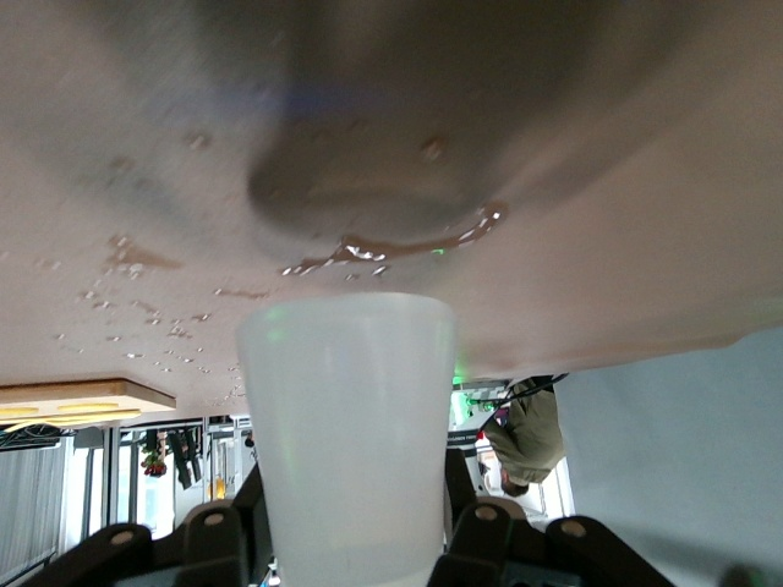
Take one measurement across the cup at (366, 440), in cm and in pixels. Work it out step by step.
Real span ≈ 5.2 cm
Edges: (256, 440), (445, 440)
Apparent span = 445 − 256 = 189 px
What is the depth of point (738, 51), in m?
0.091
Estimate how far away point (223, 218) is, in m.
0.140
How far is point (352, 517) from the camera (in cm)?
11.6
